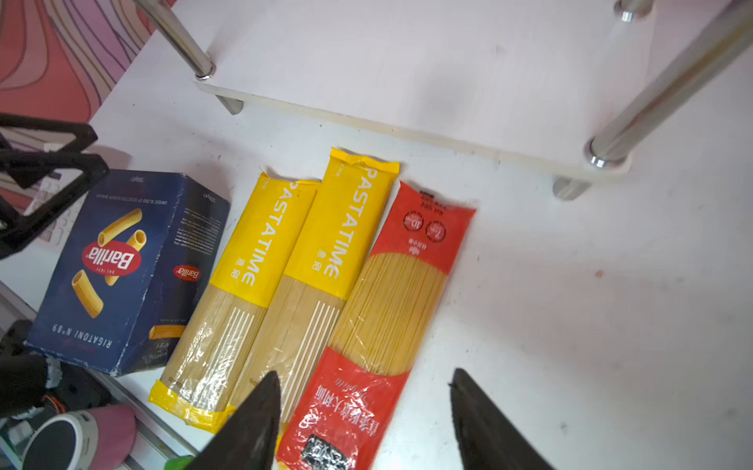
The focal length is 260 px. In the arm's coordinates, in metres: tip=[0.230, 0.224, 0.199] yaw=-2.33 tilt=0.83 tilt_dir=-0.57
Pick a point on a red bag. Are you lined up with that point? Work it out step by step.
Red bag: at (391, 292)
Going straight down, the gripper lands at: (393, 354)
Gap right in the picture ≈ 0.001 m
Gap up in the picture ≈ 0.053 m
Picture right, in the arm's axes = (cos(yaw), sin(yaw)) = (cos(-2.33), sin(-2.33)) = (-0.688, -0.725)
Picture up, in the arm's axes = (-sin(yaw), cos(yaw)) = (0.725, -0.688)
Move = gap right * picture right + gap up * picture up = 0.001 * (-0.688, -0.725) + 0.053 * (0.725, -0.688) = (0.038, -0.037) m
New position = tip + move = (0.230, 0.224) + (0.038, -0.037) = (0.268, 0.187) m
Length of the move = sqrt(0.038^2 + (-0.037)^2) = 0.053 m
Lined up (within 0.02 m)? 0.053 >= 0.02, so no
